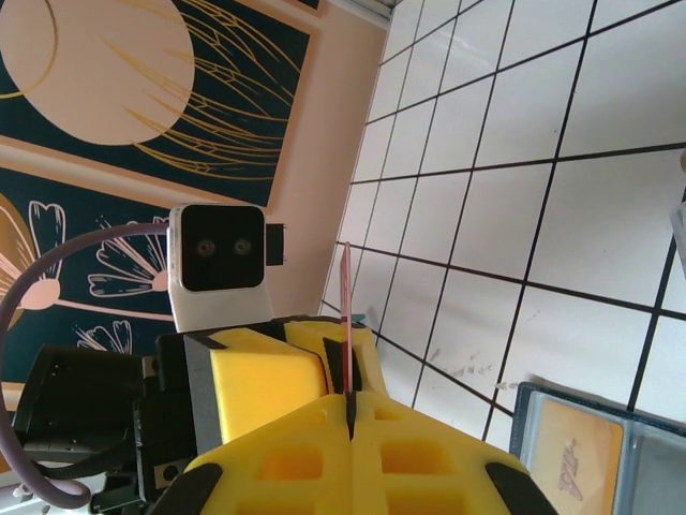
far object point (x=333, y=401) vs point (x=189, y=65): Point (x=189, y=65).
point (x=300, y=26) → point (x=221, y=53) length: 14.6 cm.
sensor-to-point (x=225, y=98) distance: 69.3 cm.
line length point (x=333, y=401) to point (x=24, y=193): 70.8 cm.
point (x=180, y=215) depth from viewpoint: 19.2 cm.
